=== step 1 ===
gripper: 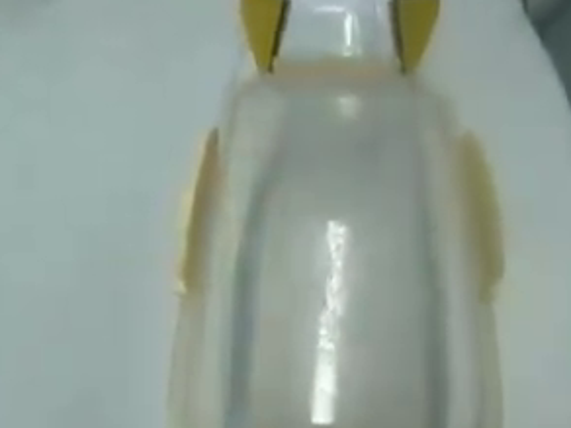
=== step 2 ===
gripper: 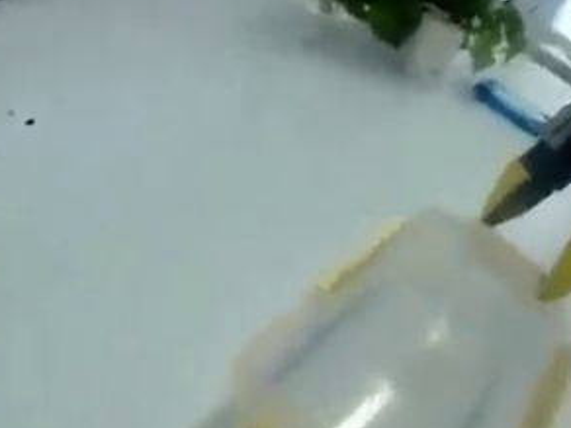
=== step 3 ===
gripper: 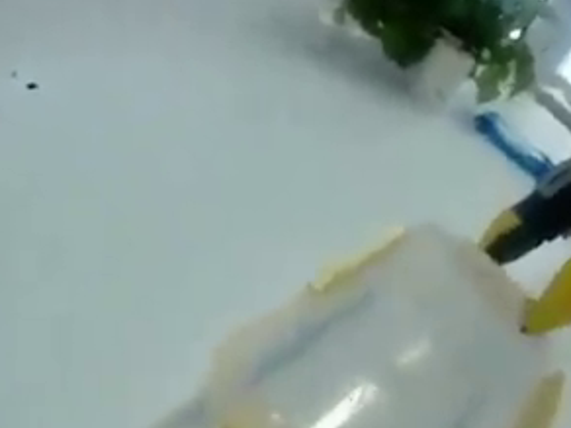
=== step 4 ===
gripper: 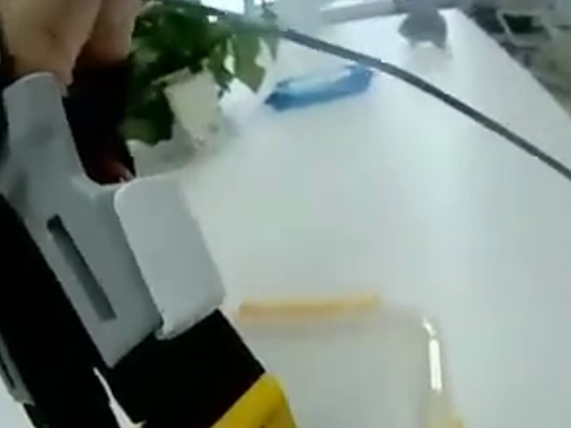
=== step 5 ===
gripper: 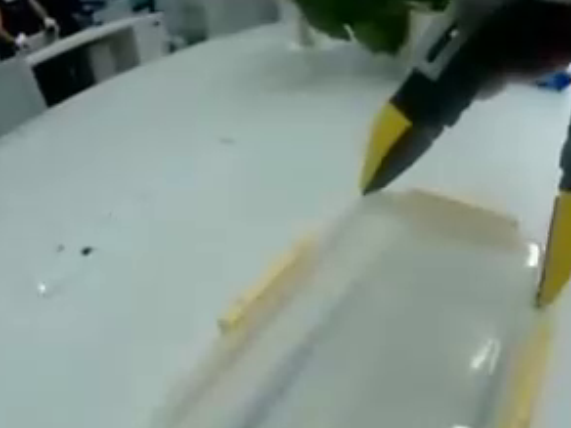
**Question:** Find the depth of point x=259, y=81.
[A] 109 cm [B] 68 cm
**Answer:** B

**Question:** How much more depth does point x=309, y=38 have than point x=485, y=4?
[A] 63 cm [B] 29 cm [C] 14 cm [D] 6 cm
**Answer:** A

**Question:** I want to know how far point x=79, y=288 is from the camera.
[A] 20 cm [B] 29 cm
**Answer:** B

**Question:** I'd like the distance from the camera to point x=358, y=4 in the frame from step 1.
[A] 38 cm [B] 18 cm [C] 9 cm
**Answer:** A

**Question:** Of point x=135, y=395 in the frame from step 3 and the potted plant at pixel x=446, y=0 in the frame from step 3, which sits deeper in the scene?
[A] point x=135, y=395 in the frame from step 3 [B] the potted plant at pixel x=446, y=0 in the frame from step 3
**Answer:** B

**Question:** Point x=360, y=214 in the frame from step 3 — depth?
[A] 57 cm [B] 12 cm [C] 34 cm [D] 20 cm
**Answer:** C

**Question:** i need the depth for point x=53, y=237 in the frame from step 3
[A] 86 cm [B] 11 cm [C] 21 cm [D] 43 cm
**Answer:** C

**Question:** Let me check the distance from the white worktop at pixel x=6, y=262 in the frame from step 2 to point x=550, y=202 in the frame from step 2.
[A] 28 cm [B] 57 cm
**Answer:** B

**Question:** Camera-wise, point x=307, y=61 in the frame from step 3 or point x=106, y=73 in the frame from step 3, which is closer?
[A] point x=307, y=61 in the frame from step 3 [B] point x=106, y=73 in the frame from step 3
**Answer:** B

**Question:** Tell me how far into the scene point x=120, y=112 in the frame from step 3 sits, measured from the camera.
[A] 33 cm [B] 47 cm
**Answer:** A

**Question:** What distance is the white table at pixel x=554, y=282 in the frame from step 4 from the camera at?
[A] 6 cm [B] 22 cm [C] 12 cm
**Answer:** B

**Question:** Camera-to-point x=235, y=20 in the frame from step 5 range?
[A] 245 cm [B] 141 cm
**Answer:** B

